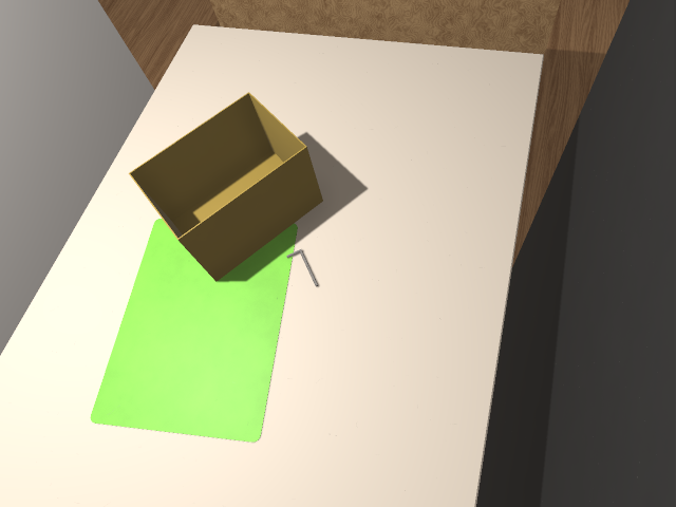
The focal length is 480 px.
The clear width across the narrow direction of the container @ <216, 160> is 139 millimeters.
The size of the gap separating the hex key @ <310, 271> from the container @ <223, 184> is 39 millimeters.
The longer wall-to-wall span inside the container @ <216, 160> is 203 millimeters.
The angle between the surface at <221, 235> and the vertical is 0°.
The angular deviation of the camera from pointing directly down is 28°.
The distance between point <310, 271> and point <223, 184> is 227 millimeters.
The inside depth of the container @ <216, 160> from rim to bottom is 132 millimeters.
